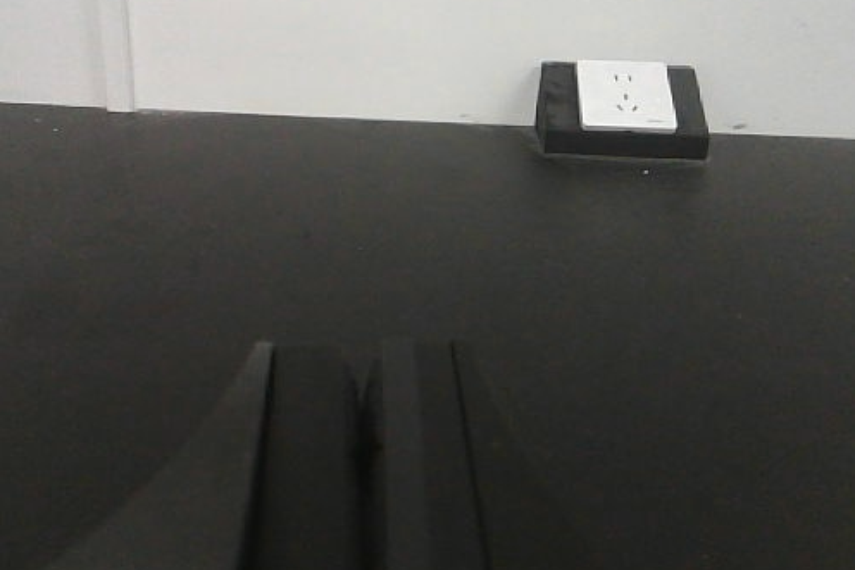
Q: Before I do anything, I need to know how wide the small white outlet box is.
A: 85 millimeters.
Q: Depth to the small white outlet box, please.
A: 793 millimeters.
